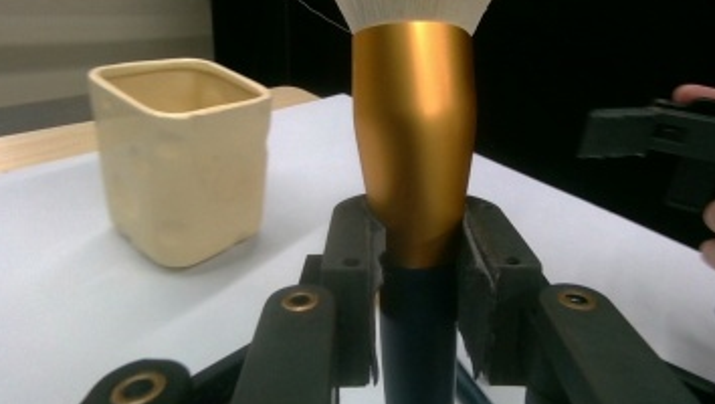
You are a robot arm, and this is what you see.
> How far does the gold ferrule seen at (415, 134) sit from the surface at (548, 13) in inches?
33.0 inches
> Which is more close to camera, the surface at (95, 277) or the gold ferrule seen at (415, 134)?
The gold ferrule seen at (415, 134)
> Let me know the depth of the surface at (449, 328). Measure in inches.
3.4 inches
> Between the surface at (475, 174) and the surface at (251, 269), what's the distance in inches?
11.2 inches
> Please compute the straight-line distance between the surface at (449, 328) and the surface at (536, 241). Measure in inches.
13.1 inches
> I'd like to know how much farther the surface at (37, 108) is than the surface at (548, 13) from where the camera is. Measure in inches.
23.1 inches
